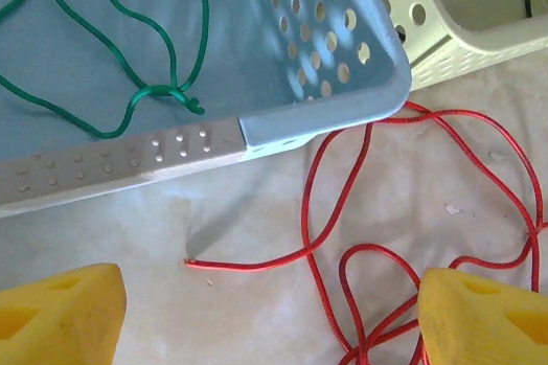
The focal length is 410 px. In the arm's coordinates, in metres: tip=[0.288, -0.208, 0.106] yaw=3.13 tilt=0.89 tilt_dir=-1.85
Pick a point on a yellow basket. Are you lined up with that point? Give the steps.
Yellow basket: pixel (455, 33)
Spot straight below the gripper: (202, 296)
Gap right in the image ≈ 0.074 m
Gap up in the image ≈ 0.091 m
Image right, in the arm's axes = (cos(yaw), sin(yaw)) = (cos(3.13), sin(3.13)) = (-1.000, 0.012)
Image up, in the arm's axes = (-sin(yaw), cos(yaw)) = (-0.012, -1.000)
Move = gap right · image right + gap up · image up = 0.074 · (-1.000, 0.012) + 0.091 · (-0.012, -1.000) = (-0.075, -0.090) m
Target = tip + move = (0.288, -0.208) + (-0.075, -0.090) = (0.213, -0.298) m
Length of the move = √((-0.075)² + (-0.090)²) = 0.117 m
Lined up (within 0.02 m)? 0.117 ≥ 0.02, so no
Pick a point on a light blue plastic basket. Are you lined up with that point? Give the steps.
Light blue plastic basket: pixel (301, 29)
Spot straight below the gripper: (202, 296)
Gap right in the image ≈ 0.032 m
Gap up in the image ≈ 0.115 m
Image right, in the arm's axes = (cos(yaw), sin(yaw)) = (cos(3.13), sin(3.13)) = (-1.000, 0.012)
Image up, in the arm's axes = (-sin(yaw), cos(yaw)) = (-0.012, -1.000)
Move = gap right · image right + gap up · image up = 0.032 · (-1.000, 0.012) + 0.115 · (-0.012, -1.000) = (-0.033, -0.115) m
Target = tip + move = (0.288, -0.208) + (-0.033, -0.115) = (0.255, -0.323) m
Length of the move = √((-0.033)² + (-0.115)²) = 0.120 m
Lined up (within 0.02 m)? 0.120 ≥ 0.02, so no
